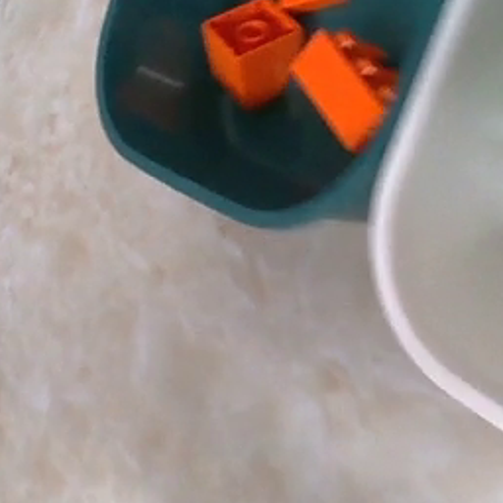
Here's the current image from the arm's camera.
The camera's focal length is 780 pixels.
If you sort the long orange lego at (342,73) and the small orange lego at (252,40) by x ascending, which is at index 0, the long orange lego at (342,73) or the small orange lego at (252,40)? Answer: The small orange lego.
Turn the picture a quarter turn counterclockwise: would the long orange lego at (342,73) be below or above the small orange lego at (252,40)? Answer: Above.
